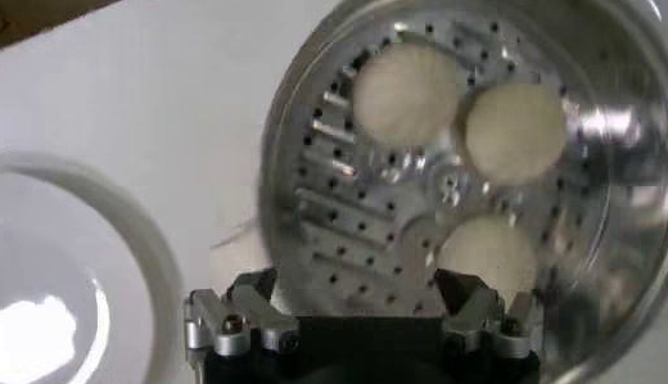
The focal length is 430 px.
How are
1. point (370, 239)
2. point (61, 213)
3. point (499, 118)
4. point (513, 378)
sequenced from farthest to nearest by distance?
point (61, 213) > point (370, 239) > point (499, 118) > point (513, 378)

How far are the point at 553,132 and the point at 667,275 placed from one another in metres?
0.125

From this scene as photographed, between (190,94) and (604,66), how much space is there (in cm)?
38.2

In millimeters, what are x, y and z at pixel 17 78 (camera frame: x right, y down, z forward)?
(-323, -115, 430)

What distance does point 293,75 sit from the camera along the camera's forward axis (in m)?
0.244

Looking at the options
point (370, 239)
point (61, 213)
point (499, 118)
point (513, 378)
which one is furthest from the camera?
point (61, 213)

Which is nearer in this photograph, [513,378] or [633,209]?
[513,378]

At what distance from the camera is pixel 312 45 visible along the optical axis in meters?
0.243

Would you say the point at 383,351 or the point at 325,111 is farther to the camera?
the point at 325,111

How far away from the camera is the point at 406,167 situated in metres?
0.333

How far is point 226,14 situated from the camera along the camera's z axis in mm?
452

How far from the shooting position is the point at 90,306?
0.452 meters

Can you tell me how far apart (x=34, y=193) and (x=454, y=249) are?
40.4 centimetres

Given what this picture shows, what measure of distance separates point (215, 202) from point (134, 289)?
12.1cm

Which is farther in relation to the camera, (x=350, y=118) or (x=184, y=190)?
(x=184, y=190)

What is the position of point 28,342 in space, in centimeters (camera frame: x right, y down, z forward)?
(-32.0, 15.7, 45.0)

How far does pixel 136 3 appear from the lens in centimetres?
43.9

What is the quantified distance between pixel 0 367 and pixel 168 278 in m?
0.191

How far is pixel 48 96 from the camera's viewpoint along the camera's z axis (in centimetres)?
43.6

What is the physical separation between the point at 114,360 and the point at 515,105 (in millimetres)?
460

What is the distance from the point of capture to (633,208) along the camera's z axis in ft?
1.061

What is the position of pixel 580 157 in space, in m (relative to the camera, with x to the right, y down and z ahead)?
(0.202, -0.029, 0.345)

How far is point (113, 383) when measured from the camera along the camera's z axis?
1.490ft
